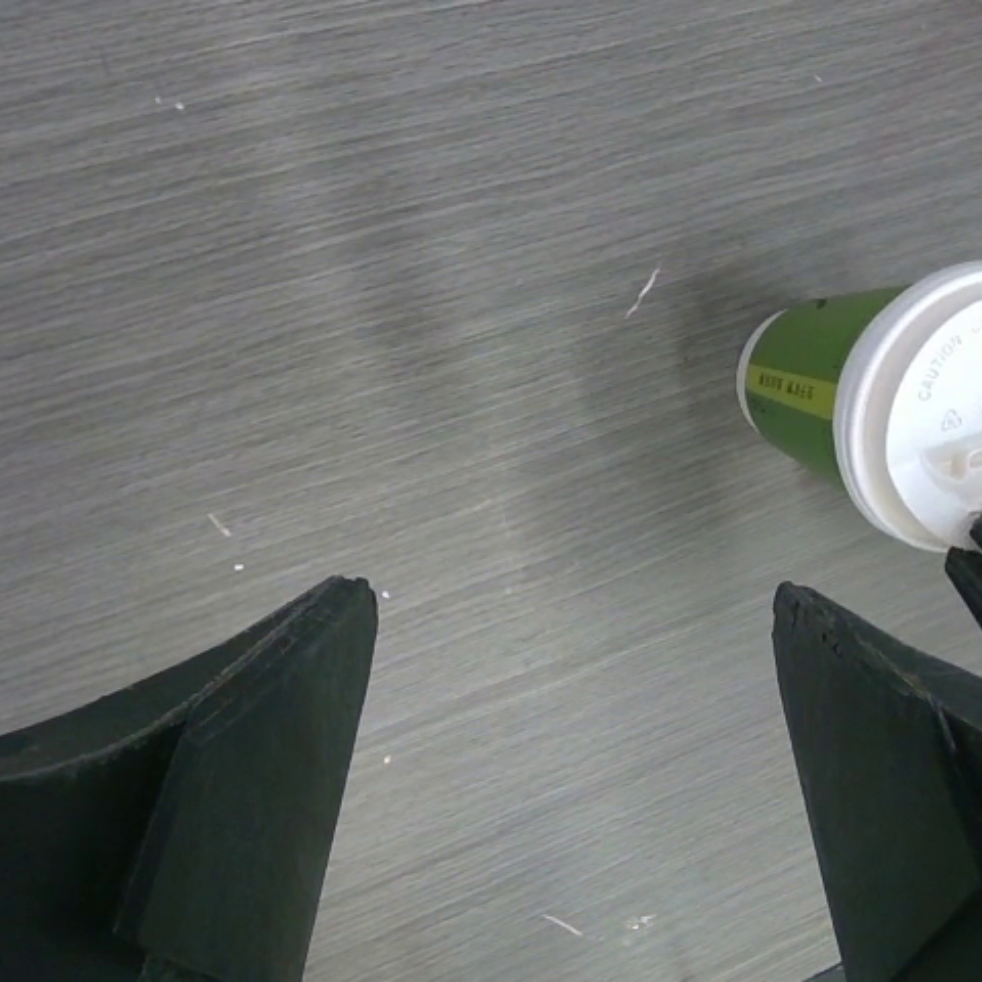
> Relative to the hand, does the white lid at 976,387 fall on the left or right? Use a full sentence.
Relative to the gripper, the white lid at 976,387 is on the right.
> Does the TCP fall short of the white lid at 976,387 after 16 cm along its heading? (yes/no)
No.
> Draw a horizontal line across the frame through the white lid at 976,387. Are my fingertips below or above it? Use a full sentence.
The fingertips appear below the white lid at 976,387 in the frame.
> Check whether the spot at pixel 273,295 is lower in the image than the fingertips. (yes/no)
No.
